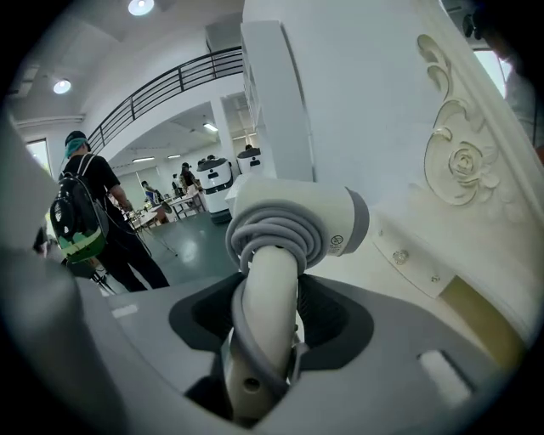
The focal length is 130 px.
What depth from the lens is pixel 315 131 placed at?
627 mm

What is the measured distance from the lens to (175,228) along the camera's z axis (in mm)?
2606

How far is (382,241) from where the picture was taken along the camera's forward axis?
0.665ft

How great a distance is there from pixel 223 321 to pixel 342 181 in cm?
63.9

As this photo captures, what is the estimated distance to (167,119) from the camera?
2.022 metres

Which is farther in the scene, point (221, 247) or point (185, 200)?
point (185, 200)

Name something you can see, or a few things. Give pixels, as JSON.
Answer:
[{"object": "carved scroll", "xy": [463, 161]}]

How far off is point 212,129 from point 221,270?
407.4cm

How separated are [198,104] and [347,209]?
3.431 meters

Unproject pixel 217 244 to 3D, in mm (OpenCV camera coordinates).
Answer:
(-796, 427, 1747)

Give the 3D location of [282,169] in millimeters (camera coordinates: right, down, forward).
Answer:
(65, -286, 784)

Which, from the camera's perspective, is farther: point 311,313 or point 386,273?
point 386,273

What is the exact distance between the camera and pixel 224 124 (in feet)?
7.484

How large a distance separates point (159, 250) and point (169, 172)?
307.6cm

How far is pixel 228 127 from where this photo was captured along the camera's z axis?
2.356m

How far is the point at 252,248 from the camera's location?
3.46 inches

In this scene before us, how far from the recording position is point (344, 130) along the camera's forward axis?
1.346 feet

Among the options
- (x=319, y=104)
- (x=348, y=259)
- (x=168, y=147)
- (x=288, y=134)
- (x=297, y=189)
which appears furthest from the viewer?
(x=168, y=147)
